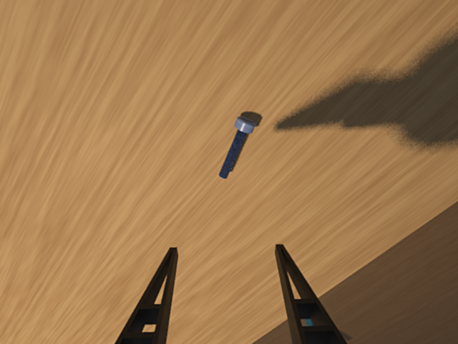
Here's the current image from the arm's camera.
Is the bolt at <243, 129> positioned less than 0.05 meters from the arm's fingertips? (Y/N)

N.

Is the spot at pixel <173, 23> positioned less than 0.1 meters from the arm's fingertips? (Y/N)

N.

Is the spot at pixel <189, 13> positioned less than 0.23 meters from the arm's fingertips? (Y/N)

Y.

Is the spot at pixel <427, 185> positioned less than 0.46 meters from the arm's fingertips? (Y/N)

Y.

